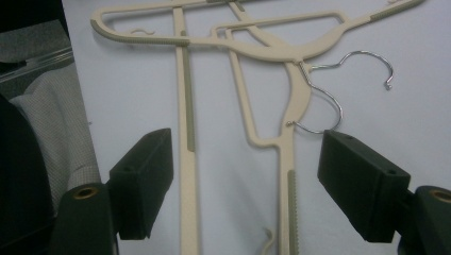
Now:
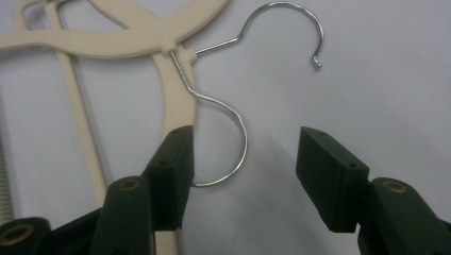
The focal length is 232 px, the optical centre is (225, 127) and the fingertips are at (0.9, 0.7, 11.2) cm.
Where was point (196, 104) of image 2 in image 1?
[310, 92]
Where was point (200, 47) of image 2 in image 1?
[315, 64]
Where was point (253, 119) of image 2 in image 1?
[345, 107]
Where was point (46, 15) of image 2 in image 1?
[225, 34]
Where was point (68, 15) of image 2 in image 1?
[235, 36]
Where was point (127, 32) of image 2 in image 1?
[271, 48]
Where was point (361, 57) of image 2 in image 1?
[419, 88]
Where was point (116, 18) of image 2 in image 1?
[264, 41]
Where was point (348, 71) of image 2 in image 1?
[409, 94]
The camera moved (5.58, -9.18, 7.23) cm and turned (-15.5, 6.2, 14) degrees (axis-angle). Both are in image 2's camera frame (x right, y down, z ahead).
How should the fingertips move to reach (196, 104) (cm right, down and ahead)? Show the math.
Same point in image 1: (310, 92)
Lens distortion: small
Without the rotation = (310, 92) rotated by (15.5, -6.2, -14) degrees = (270, 8)
Shift in y = 8 − 104 = -96 px
Pixels from centre = 8 − 127 = -119 px
Depth = (focal length × move down − pixels from centre × move ahead) / shift = (232 × (-9.18) − (-119) × 7.23) / (-96) = (-2129.76 − (-860.37)) / (-96) = -1269.39 / (-96) = 13.2 cm
Right of the camera = (x − centre x) × depth / focal length = (196 − 225) × 13.2 / 232 = -1.6 cm
Down from the camera = (y − centre y) × depth / focal length = (104 − 127) × 13.2 / 232 = -1.3 cm
From the fingertips = (right, down, depth) − fingertips = (-1.6, -1.3, 13.2) − (0.9, 0.7, 11.2) = (-2.5, -2.0, 2.0) cm
Between the fingers? no
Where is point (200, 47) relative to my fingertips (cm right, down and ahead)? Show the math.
Same point in image 1: (315, 64)
Lens distortion: small
Without the rotation = (315, 64) rotated by (15.5, -6.2, -14) degrees = (270, -27)
Shift in y = -27 − 47 = -74 px
Pixels from centre = -27 − 127 = -154 px
Depth = (focal length × move down − pixels from centre × move ahead) / shift = (232 × (-9.18) − (-154) × 7.23) / (-74) = (-2129.76 − (-1113.42)) / (-74) = -1016.34 / (-74) = 13.7 cm
Right of the camera = (x − centre x) × depth / focal length = (200 − 225) × 13.7 / 232 = -1.5 cm
Down from the camera = (y − centre y) × depth / focal length = (47 − 127) × 13.7 / 232 = -4.7 cm
From the fingertips = (right, down, depth) − fingertips = (-1.5, -4.7, 13.7) − (0.9, 0.7, 11.2) = (-2.4, -5.4, 2.5) cm
Between the fingers? no
